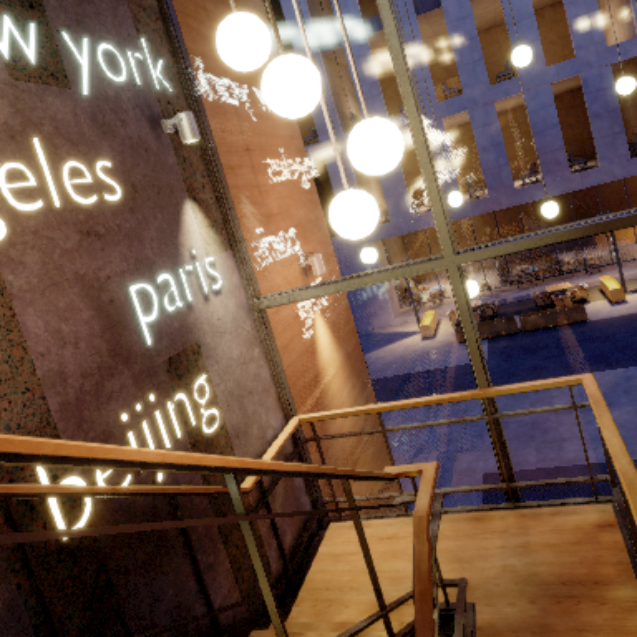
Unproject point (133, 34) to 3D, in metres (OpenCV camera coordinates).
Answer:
(-1.55, -2.40, 4.28)

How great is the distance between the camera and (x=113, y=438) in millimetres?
3407

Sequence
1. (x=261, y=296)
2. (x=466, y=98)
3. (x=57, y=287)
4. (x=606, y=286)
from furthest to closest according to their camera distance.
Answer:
(x=466, y=98)
(x=606, y=286)
(x=261, y=296)
(x=57, y=287)

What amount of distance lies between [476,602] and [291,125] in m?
6.01

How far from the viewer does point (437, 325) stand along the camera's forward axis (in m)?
20.9

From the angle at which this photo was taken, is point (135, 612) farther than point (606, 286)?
No

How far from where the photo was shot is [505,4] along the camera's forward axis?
59.1ft

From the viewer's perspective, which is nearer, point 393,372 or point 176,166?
point 176,166

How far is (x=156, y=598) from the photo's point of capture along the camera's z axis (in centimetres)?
354

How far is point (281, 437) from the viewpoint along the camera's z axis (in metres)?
5.09

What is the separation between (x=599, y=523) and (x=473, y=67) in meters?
18.6

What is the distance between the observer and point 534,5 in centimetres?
2245

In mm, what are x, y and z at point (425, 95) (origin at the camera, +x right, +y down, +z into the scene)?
(4163, -8705, 19737)

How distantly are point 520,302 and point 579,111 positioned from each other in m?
10.9

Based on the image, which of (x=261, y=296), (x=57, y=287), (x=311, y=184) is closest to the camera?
(x=57, y=287)

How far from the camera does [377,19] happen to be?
19.8 m

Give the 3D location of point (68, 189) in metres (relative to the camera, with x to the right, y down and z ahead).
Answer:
(-1.59, -0.83, 3.35)

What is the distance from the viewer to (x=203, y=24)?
5.44 metres

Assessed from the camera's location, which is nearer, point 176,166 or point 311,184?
point 176,166

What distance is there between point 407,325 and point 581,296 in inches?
266

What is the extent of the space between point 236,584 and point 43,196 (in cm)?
317

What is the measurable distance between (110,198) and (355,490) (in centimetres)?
485

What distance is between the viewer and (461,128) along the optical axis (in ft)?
85.3
